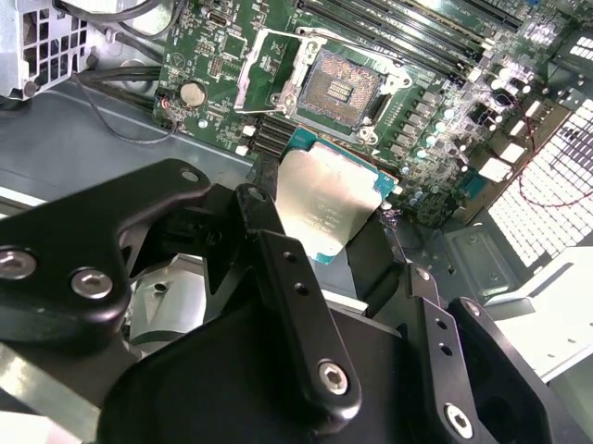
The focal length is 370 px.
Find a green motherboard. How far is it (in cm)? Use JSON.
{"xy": [464, 55], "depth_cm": 28.4}
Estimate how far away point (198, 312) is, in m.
0.41
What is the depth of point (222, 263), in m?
0.10
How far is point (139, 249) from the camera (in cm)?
8.9
